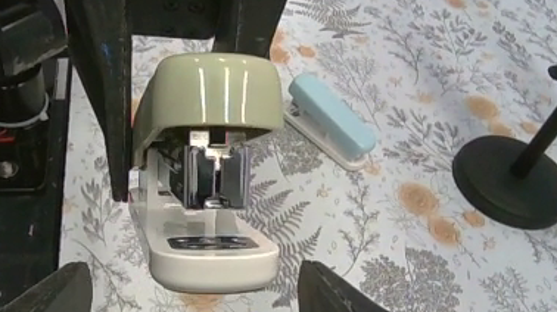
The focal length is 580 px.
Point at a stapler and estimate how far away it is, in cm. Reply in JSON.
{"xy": [207, 103], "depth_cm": 11.9}
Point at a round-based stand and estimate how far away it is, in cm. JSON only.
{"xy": [534, 200], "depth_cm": 55.0}
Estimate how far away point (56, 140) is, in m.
0.560
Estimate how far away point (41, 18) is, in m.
0.470
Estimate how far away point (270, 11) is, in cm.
18.5
